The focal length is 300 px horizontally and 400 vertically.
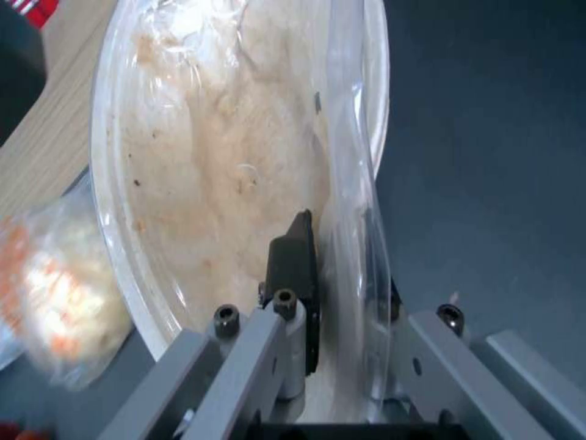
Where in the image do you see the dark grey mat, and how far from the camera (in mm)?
(489, 152), 138 mm

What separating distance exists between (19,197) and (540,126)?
17.34 inches

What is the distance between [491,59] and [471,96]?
0.058ft

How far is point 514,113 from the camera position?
0.450 feet

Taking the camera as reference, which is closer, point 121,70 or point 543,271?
point 543,271

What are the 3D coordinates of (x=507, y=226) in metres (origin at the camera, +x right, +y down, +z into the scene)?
(0.092, 0.002, 0.128)

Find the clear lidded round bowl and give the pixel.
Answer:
(244, 152)

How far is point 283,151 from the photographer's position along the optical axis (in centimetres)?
16.7

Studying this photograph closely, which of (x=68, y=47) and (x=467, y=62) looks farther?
(x=68, y=47)

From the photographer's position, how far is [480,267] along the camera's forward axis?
0.128 meters

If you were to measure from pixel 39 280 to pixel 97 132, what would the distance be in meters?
0.081

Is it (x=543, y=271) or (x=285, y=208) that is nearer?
(x=543, y=271)

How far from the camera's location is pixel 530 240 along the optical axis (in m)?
0.123

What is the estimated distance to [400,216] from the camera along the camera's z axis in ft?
0.484

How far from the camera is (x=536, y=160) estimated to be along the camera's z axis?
12.9 centimetres

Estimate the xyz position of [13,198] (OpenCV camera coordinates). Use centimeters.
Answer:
(-30.3, -1.8, 31.7)

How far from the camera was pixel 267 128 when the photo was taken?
17.1 centimetres

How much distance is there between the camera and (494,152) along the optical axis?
0.448 feet

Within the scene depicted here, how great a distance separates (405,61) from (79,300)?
0.705ft
